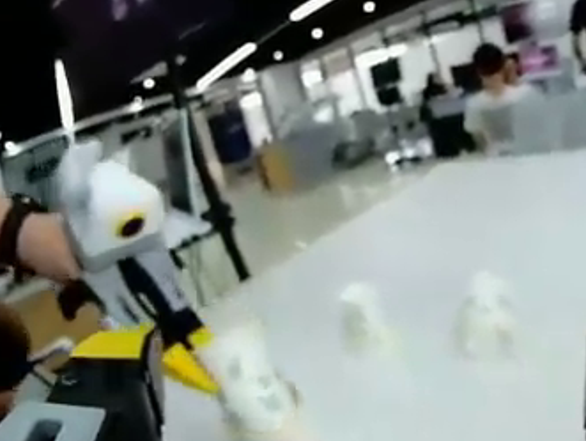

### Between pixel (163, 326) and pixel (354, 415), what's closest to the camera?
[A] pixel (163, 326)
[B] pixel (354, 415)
A

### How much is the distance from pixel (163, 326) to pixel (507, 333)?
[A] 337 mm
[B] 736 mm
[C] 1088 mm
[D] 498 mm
A

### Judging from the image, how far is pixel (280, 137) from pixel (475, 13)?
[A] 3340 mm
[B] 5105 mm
A

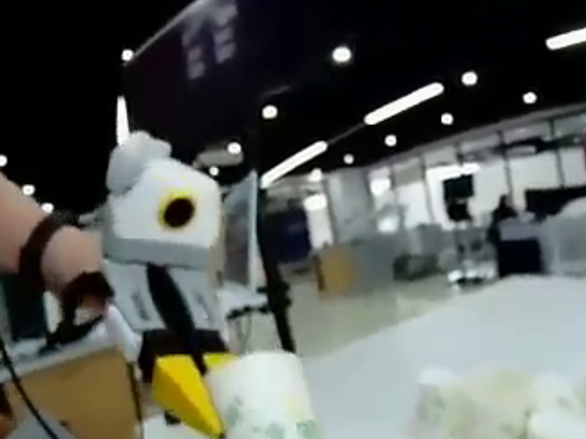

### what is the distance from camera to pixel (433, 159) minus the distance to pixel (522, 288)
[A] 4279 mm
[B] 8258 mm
A

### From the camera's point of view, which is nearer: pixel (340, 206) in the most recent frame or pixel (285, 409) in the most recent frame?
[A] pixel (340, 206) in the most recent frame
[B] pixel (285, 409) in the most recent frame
B

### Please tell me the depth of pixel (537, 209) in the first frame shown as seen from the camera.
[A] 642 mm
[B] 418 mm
A

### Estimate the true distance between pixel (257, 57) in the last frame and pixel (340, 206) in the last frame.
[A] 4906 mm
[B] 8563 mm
A

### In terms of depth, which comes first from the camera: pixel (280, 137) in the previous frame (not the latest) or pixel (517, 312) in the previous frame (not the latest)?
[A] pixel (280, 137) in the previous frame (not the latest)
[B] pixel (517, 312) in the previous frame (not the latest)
B

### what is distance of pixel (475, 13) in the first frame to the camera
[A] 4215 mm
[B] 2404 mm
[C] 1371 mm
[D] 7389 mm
A

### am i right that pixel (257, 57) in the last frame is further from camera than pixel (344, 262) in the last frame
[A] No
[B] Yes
A

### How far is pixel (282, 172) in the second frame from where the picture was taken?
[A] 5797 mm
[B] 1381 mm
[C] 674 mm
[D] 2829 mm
A

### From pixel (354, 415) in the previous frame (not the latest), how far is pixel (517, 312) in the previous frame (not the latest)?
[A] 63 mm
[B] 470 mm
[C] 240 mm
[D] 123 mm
C

